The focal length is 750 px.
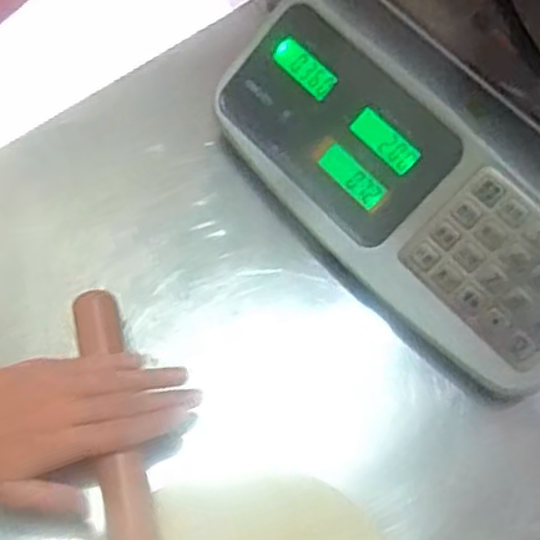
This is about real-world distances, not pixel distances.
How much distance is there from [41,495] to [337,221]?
28.1 cm

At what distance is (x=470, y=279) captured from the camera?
0.518 m

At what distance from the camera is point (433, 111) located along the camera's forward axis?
1.744 feet

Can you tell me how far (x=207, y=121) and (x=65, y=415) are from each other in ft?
0.885

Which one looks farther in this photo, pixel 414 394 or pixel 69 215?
pixel 69 215

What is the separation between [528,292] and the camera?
506 millimetres

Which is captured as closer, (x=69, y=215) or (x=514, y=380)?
(x=514, y=380)

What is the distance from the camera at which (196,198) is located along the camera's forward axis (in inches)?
23.50

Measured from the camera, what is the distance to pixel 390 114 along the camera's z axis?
21.41 inches

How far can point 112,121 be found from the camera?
0.622 m

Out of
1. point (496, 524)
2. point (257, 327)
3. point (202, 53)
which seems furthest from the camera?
point (202, 53)

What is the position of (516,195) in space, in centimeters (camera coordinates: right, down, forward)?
(16.0, -4.7, 50.7)

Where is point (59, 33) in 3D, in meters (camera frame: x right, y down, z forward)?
(-0.464, -0.517, 1.670)

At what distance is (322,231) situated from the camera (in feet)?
1.838

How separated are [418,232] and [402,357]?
9.0cm

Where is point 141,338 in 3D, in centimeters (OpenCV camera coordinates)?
(-9.7, 5.2, 55.4)

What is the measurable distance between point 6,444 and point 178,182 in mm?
251

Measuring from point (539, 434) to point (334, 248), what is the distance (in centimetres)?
19.1

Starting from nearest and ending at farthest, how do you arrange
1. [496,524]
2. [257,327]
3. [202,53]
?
[496,524] < [257,327] < [202,53]

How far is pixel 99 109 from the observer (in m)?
0.628

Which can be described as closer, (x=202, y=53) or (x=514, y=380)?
(x=514, y=380)

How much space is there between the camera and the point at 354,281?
562 mm

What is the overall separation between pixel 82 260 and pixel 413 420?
275mm
